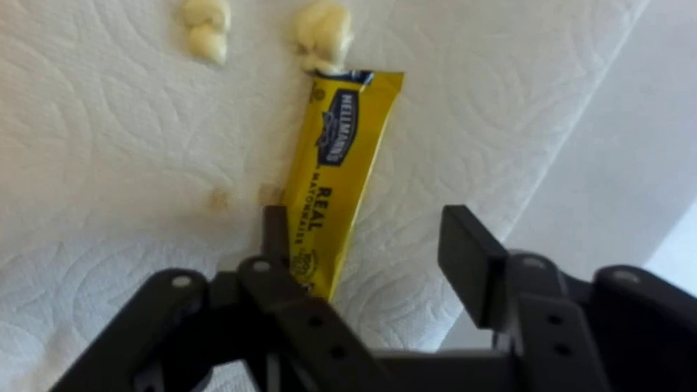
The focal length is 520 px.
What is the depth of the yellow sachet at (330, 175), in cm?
16.2
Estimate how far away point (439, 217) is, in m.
0.18
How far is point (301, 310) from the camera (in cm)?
9.9
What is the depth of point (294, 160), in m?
0.15
